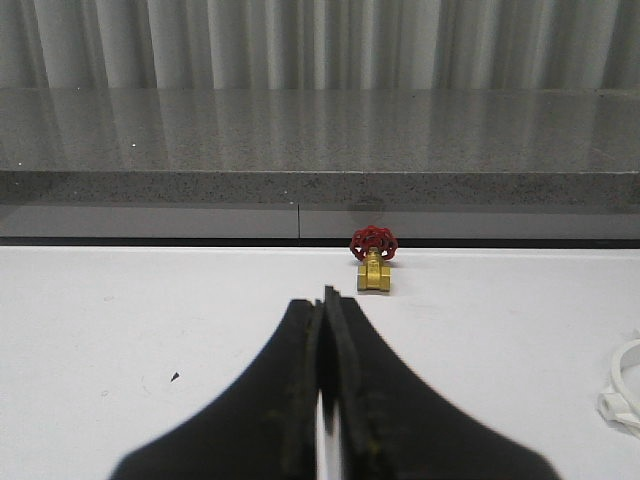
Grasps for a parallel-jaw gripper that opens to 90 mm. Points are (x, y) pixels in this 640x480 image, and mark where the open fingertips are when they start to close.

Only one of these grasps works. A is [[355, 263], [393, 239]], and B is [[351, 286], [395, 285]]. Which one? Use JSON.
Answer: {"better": "B", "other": "slips"}

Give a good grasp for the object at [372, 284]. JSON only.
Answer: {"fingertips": [[345, 250], [402, 252]]}

